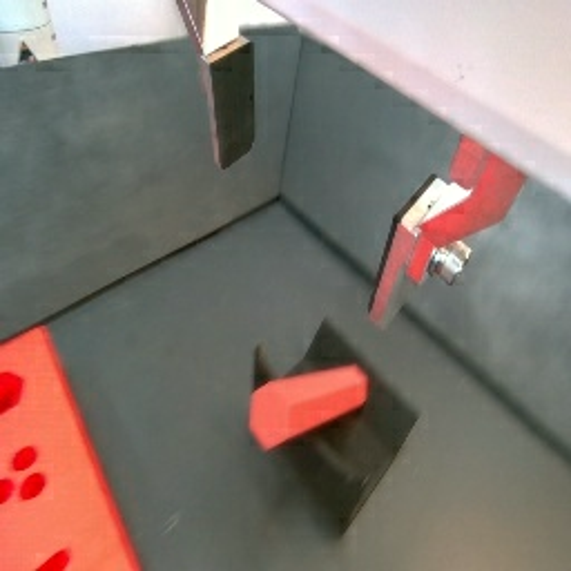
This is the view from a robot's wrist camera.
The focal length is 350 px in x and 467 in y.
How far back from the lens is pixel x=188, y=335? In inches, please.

15.7 inches

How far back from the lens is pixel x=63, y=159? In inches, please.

15.8 inches

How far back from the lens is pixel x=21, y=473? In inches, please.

9.8 inches

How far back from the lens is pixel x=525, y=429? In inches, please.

14.5 inches

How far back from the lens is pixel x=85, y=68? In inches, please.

16.5 inches

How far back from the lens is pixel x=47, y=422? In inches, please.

10.7 inches

